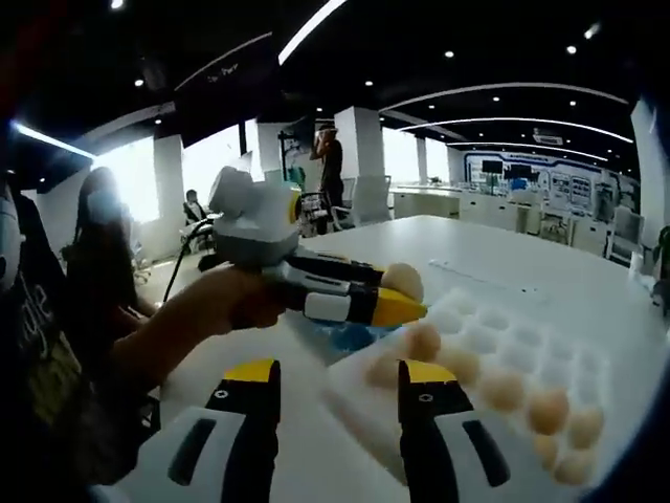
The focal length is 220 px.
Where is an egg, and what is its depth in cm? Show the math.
Position in the image: (401, 278)
Edges: (385, 271), (422, 287)
Apparent size = √((422 - 385)² + (287 - 271)²) = 40 px
Real size ≈ 3.5 cm
Distance = focal length × real size / apparent size = 220 × 3.5 / 40 = 19.2 cm
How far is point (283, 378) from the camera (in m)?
0.217
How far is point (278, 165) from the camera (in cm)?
436.2
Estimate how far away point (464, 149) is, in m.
5.482
